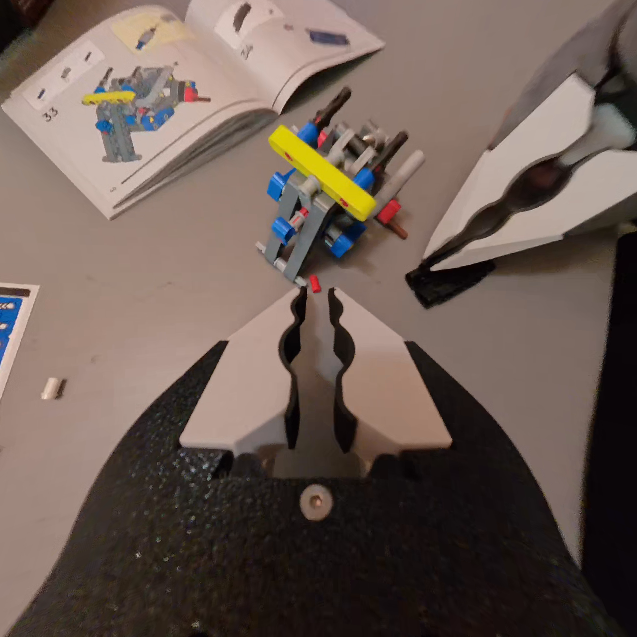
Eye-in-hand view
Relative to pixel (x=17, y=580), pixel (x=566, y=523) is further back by 3.7 cm.
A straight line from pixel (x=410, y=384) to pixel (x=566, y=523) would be 16.0 cm long.
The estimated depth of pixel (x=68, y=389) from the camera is 13.1 cm.
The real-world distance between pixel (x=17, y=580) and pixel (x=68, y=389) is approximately 7.6 cm.
